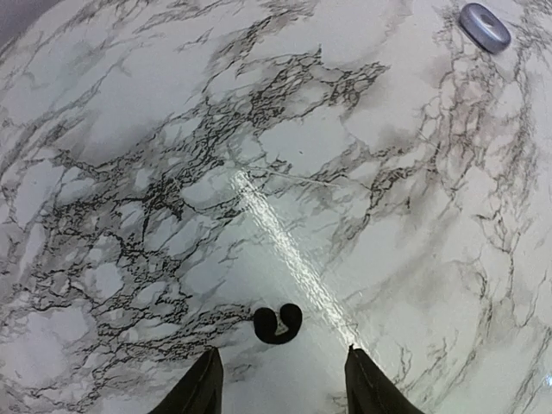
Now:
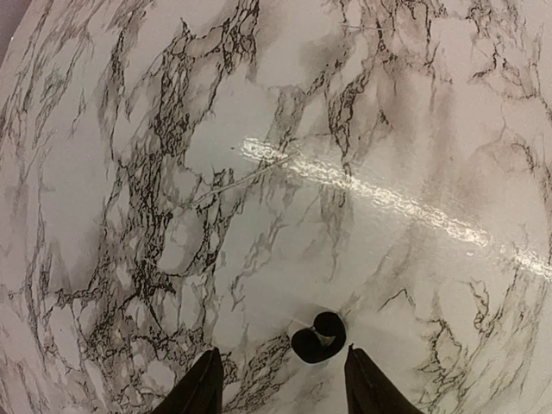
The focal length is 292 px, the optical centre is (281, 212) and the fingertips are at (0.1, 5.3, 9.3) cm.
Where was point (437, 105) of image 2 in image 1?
[444, 218]
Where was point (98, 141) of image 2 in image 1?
[199, 72]
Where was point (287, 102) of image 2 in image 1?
[355, 151]
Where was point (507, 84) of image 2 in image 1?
[494, 234]
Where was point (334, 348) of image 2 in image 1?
[281, 339]
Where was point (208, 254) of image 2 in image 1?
[231, 209]
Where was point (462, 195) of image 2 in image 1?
[428, 283]
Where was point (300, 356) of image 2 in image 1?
[255, 330]
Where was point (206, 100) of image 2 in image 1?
[303, 109]
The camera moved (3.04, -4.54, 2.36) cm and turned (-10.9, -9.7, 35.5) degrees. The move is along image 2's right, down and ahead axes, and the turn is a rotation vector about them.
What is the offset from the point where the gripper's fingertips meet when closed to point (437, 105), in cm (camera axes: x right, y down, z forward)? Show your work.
Match in image 1: (444, 218)
Lens distortion: large, but it has little effect on this depth
Corrected for the turn = (444, 218) rotated by (10.9, 9.7, -35.5) degrees = (473, 33)
Disparity in y = 33 − 105 = -72 px
Pixels from centre = 33 − 212 = -179 px
Depth = (focal length × move down − pixels from centre × move ahead) ÷ disparity = (292 × (-4.54) − (-179) × 2.36) ÷ (-72) = (-1325.68 − (-422.44)) ÷ (-72) = -903.24 ÷ (-72) = 12.5 cm
Right of the camera ≈ 7.8 cm
Down from the camera ≈ -5.4 cm
Offset = (right, down, depth) − fingertips = (7.8, -5.4, 12.5) − (0.1, 5.3, 9.3) = (7.7, -10.7, 3.2) cm
Would the fingertips close on that exact spot? no
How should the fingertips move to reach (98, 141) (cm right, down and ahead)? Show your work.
Match in image 1: (199, 72)
Lens distortion: large, but it has little effect on this depth
Corrected for the turn = (199, 72) rotated by (10.9, 9.7, -35.5) degrees = (158, 76)
Disparity in y = 76 − 141 = -65 px
Pixels from centre = 76 − 212 = -136 px
Depth = (focal length × move down − pixels from centre × move ahead) ÷ disparity = (292 × (-4.54) − (-136) × 2.36) ÷ (-65) = (-1325.68 − (-320.96)) ÷ (-65) = -1004.72 ÷ (-65) = 15.5 cm
Right of the camera ≈ -11.5 cm
Down from the camera ≈ -4.5 cm
Offset = (right, down, depth) − fingertips = (-11.5, -4.5, 15.5) − (0.1, 5.3, 9.3) = (-11.6, -9.8, 6.2) cm
Would the fingertips close on that exact spot? no
